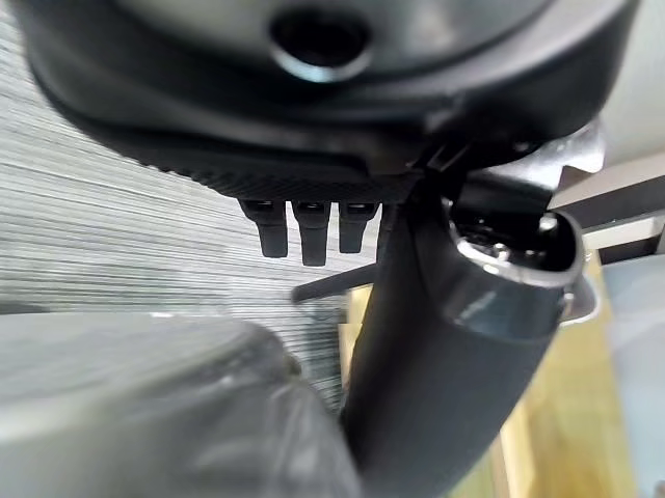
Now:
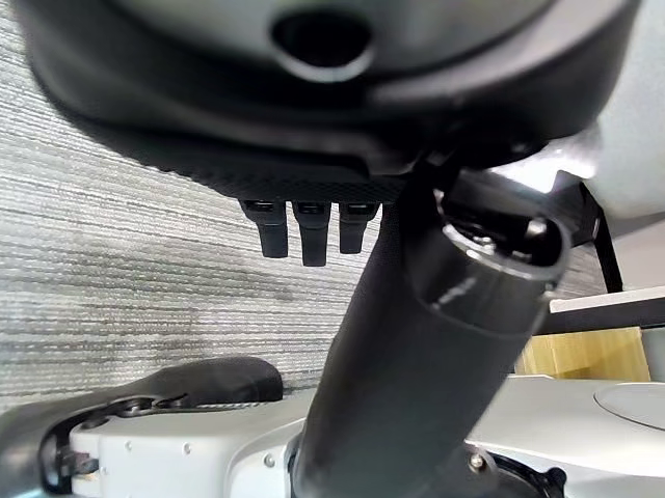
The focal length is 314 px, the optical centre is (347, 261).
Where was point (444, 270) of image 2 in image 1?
on the gripper
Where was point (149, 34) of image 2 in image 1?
on the gripper
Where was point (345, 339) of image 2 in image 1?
on the gripper
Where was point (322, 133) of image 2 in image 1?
on the gripper
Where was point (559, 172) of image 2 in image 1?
on the gripper
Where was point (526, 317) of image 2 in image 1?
on the gripper
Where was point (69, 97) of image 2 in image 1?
on the gripper
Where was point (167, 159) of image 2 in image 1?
on the gripper
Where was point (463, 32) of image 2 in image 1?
on the gripper
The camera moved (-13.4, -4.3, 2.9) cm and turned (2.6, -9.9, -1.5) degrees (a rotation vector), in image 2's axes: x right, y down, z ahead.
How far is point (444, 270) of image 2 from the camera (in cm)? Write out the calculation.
In image 1: it moves with the camera, so can't triangulate
Depth by eye ≈ 4.8 cm
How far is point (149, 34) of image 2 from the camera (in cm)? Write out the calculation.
In image 1: it moves with the camera, so can't triangulate
Depth by eye ≈ 3.9 cm
